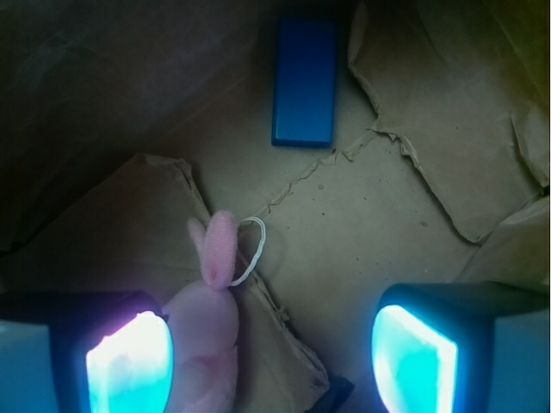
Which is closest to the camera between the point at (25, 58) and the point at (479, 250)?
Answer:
The point at (25, 58), by the look of it.
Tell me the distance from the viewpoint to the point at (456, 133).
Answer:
The camera is 0.154 m from the point at (456, 133).
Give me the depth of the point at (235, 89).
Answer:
Close to 0.159 m.
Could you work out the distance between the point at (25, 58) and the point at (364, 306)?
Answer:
Roughly 0.182 m.
